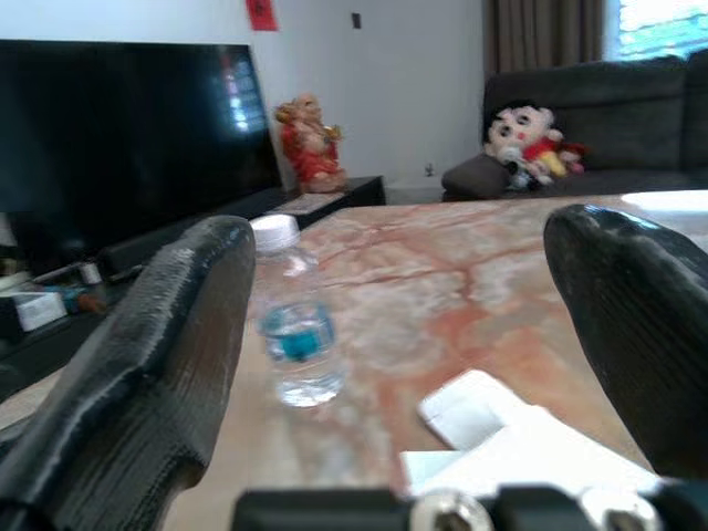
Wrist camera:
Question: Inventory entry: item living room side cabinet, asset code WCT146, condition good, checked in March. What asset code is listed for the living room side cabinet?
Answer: The asset code listed for the cabinet is WCT146.

Question: camera to the surface at (x=300, y=293) longer than camera to the surface at (x=481, y=312)? True or false?
Answer: False.

Question: distance from camera to the surface at (x=605, y=209) (centimeters)?
Answer: Around 8.3 centimeters.

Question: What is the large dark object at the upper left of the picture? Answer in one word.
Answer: Television

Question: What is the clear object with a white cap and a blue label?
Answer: A plastic bottle

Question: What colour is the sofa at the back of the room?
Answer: Dark grey

